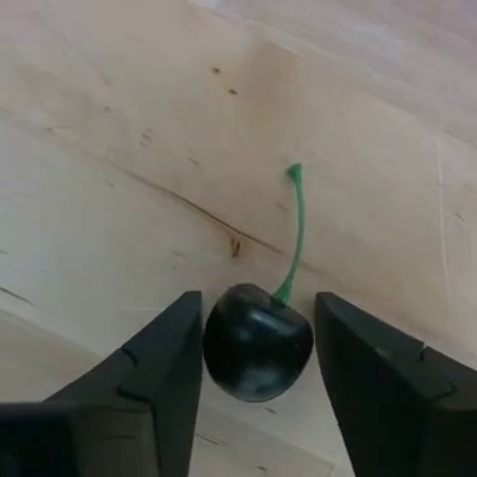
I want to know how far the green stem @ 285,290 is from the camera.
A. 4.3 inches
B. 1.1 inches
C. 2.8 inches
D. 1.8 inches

A. 4.3 inches

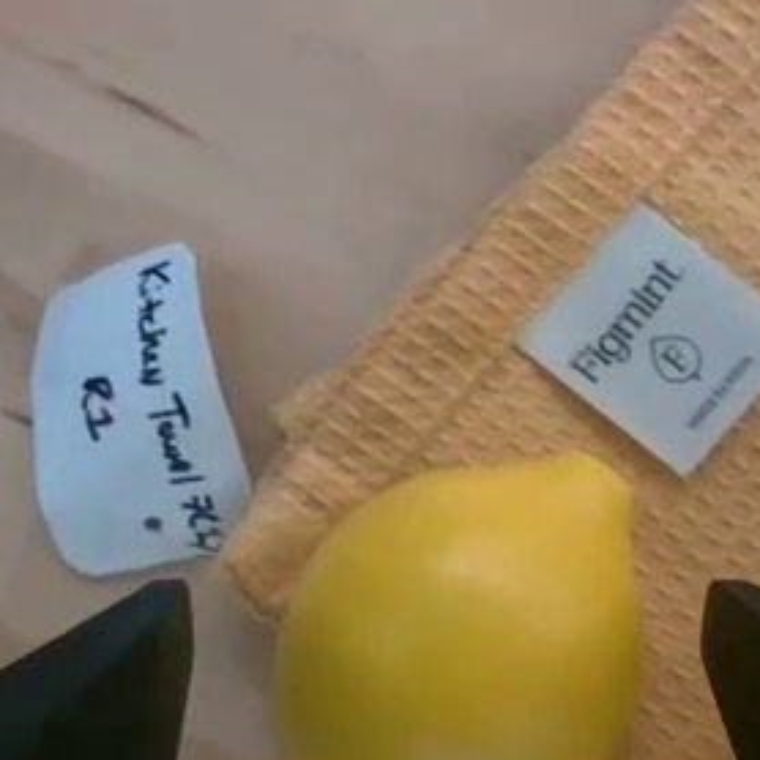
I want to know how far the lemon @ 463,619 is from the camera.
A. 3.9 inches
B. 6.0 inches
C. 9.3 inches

A. 3.9 inches

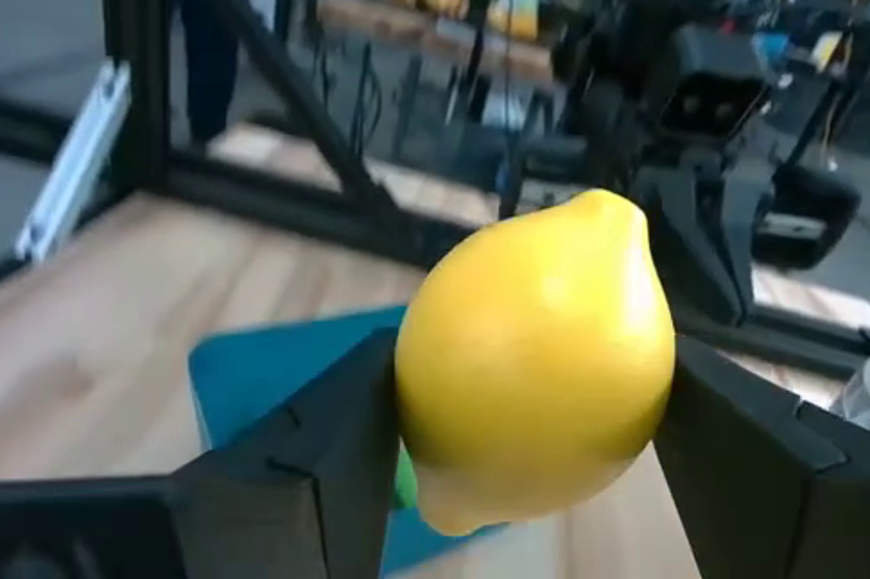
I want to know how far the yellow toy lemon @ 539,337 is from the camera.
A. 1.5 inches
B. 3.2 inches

B. 3.2 inches

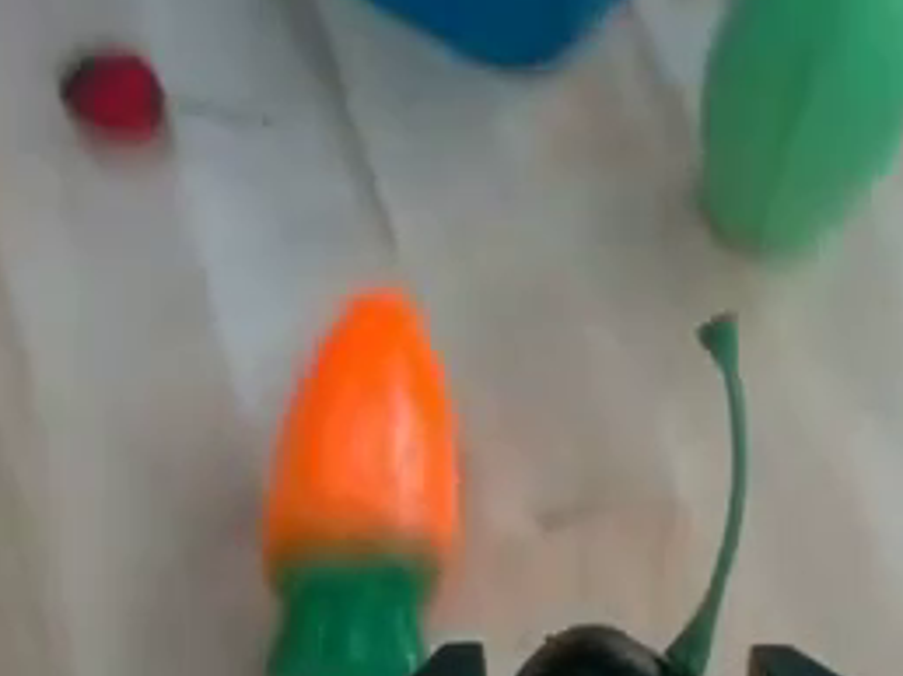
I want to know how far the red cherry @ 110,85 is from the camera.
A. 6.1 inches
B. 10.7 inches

B. 10.7 inches

